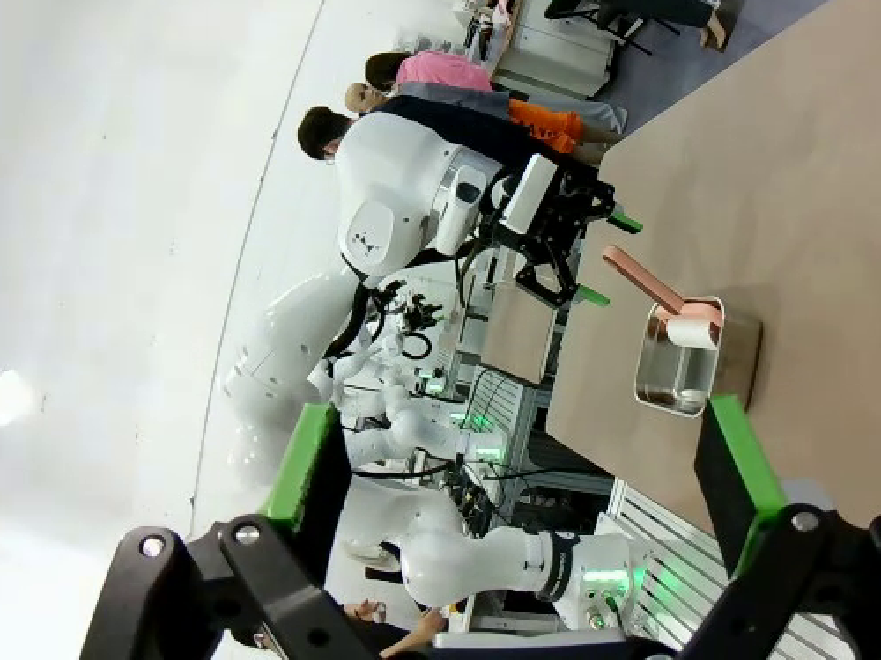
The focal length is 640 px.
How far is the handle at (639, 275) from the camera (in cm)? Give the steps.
Real span ≈ 10.6 cm
Edges: (605, 248), (680, 309)
Apparent span = sqrt((680 - 605)^2 + (309 - 248)^2) = 97 px
Depth = focal length * real span / apparent span = 640 * 10.6 / 97 = 69.9 cm
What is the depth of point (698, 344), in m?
0.692
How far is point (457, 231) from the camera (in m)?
0.646
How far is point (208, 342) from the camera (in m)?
4.766
